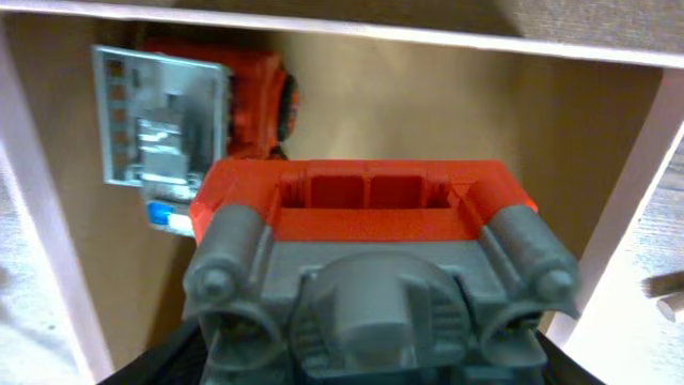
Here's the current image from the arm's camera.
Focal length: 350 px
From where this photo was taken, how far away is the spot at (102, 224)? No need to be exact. The spot at (102, 224) sits about 14 cm away.
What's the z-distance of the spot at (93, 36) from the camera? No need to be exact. Depth: 12 cm.
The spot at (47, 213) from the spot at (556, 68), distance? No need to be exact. ~22 cm
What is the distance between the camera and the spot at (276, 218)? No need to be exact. Its depth is about 7 cm.
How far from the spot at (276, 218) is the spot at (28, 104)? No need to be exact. That's roughly 9 cm.
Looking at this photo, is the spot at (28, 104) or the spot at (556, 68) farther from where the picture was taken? The more distant is the spot at (556, 68).
